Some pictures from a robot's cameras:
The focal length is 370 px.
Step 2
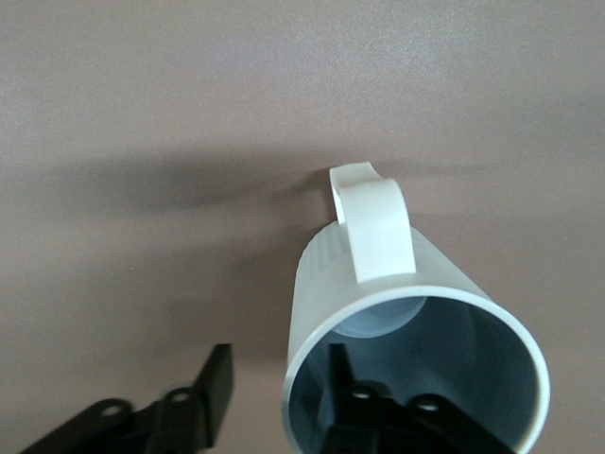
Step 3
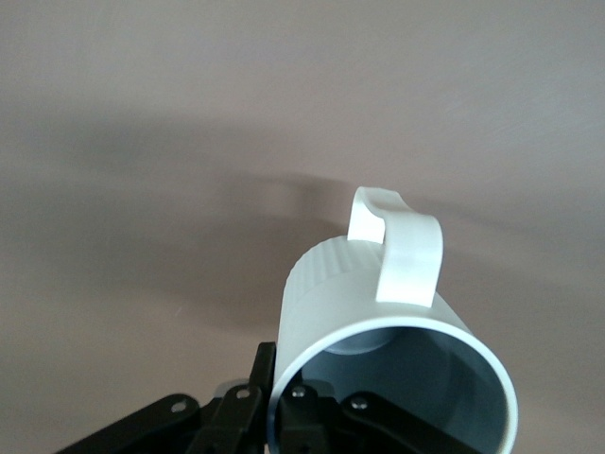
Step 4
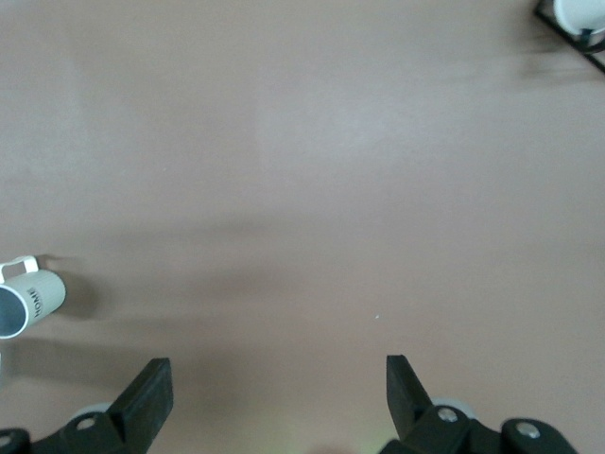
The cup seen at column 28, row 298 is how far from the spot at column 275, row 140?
17.4in
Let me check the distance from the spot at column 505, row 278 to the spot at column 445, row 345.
6.2in
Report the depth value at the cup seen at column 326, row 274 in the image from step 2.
5.6in
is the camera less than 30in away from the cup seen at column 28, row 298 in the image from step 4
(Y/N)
Y
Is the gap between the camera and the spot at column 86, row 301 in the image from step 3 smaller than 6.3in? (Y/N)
N
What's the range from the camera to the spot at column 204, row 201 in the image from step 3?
9.6in
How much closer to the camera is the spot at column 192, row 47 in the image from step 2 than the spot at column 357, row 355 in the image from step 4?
19.2in
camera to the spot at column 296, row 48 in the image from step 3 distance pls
8.4in
